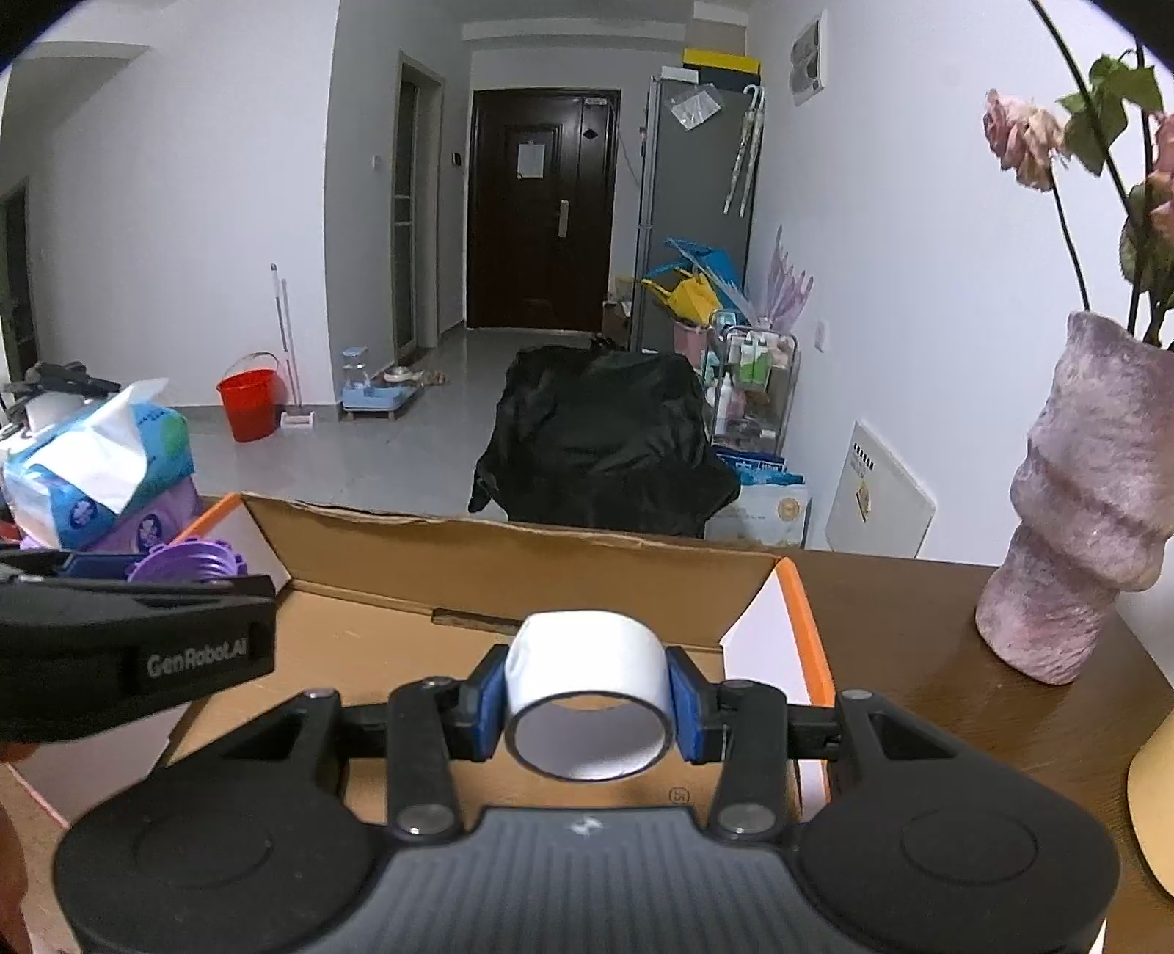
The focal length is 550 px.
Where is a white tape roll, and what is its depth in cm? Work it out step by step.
Location: (564, 657)
Endpoints: (508, 696), (671, 696)
Size in pixels = 671 − 508 = 163 px
True size ≈ 3.5 cm
Depth = focal length × true size ÷ size in pixels = 550 × 3.5 ÷ 163 = 11.8 cm
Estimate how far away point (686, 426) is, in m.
1.293
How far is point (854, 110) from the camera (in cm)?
104.9
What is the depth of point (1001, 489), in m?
0.651
